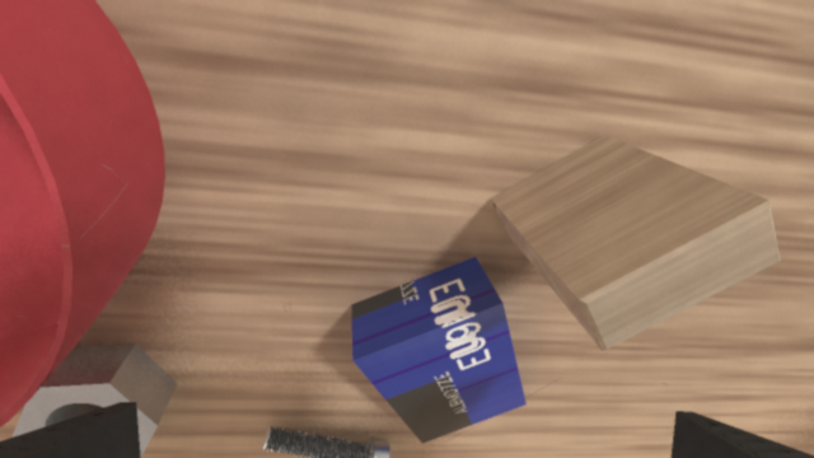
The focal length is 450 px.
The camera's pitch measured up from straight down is 25 deg.
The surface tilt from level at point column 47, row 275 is 0 deg.
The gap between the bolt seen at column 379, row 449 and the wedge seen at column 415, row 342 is 0.9 centimetres.
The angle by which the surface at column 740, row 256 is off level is 0 deg.
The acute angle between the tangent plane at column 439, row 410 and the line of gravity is 69 deg.
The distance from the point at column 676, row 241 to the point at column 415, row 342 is 6.4 centimetres.
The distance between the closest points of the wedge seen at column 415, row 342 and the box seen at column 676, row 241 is 1.2 centimetres.
